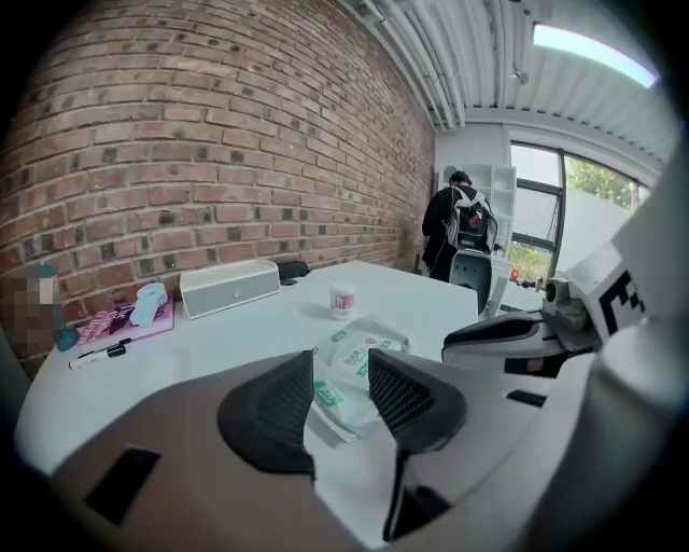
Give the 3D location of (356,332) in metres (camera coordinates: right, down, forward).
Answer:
(0.020, 0.095, 0.257)

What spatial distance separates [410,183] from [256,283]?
1.621 meters

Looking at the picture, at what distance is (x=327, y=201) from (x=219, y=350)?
0.666 meters

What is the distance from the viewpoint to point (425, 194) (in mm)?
1889

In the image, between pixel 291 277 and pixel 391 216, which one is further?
pixel 391 216

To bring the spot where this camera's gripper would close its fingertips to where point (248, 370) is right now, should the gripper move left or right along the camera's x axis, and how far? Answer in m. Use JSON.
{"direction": "left", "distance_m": 0.053}

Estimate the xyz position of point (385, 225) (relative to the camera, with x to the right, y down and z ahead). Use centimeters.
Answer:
(31.0, -36.4, 116.9)

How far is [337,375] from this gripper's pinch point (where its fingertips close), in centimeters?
8.2

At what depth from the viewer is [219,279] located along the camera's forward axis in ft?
1.057

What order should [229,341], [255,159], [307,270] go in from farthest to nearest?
[307,270]
[255,159]
[229,341]

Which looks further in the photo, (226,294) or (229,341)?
(226,294)

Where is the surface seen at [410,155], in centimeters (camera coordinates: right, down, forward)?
(63.6, -114.2, 129.8)

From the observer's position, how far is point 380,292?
19.65 inches

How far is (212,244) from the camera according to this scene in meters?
0.387

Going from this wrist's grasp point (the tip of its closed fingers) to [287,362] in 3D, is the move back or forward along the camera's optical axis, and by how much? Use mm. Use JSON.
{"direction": "back", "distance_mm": 33}

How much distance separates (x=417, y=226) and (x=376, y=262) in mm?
1016

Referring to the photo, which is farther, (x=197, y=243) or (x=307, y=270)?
(x=307, y=270)

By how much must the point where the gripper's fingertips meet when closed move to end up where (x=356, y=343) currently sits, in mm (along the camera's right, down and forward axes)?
(10, 46, 114)

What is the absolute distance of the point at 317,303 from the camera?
0.409 meters

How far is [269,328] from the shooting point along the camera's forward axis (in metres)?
0.295

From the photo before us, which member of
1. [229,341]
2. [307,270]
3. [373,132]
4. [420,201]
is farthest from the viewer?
[420,201]

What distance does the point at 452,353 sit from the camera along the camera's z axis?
0.125m

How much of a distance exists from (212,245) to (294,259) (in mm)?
299

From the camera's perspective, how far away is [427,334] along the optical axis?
30.0 cm

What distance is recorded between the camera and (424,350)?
25.6cm

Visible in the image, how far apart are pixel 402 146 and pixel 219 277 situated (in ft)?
5.114

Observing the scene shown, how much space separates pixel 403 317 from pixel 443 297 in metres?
0.222
